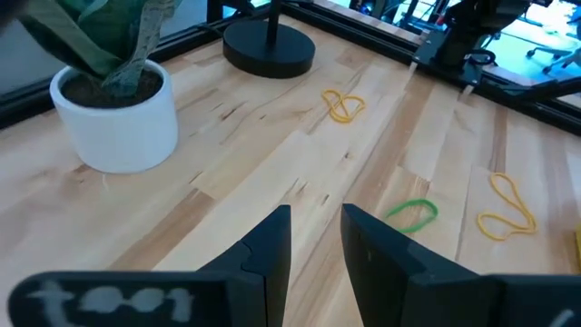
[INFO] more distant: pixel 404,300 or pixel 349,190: pixel 349,190
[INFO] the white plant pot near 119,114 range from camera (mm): 240
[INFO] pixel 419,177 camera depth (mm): 360
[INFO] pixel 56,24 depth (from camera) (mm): 180
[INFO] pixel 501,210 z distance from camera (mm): 346
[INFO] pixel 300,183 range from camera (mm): 319
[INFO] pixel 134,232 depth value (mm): 249
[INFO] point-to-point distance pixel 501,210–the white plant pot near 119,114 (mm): 416
